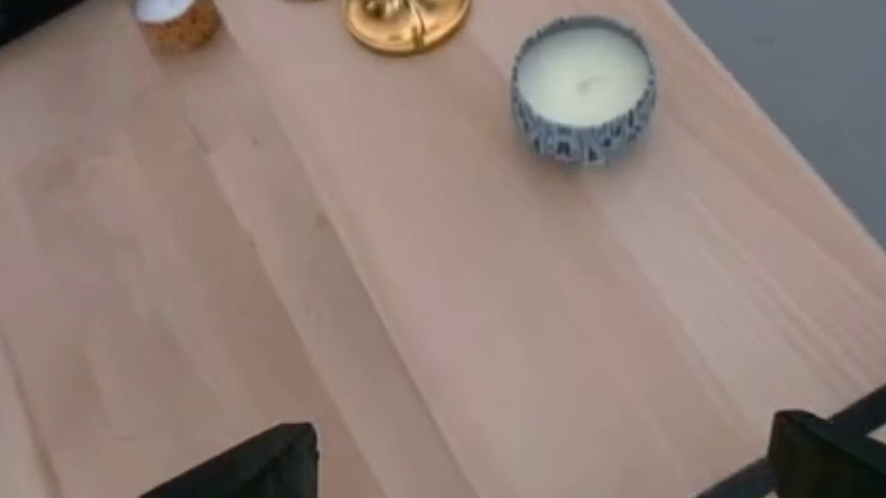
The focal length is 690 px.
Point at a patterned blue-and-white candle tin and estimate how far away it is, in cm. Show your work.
Position in the image: (586, 84)
Edge pixels: (512, 89), (657, 89)
Size in pixels = 657 − 512 = 145 px
Actual size ≈ 5.9 cm
Depth = focal length × actual size ÷ size in pixels = 690 × 5.9 ÷ 145 = 28.1 cm
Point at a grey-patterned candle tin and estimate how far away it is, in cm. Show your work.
Position in the image: (571, 145)
Edge pixels: (584, 15), (584, 162)
Size in pixels = 162 − 15 = 147 px
Actual size ≈ 6.5 cm
Depth = focal length × actual size ÷ size in pixels = 690 × 6.5 ÷ 147 = 30.5 cm
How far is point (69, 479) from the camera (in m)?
0.46
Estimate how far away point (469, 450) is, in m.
0.28
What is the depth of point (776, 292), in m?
0.28
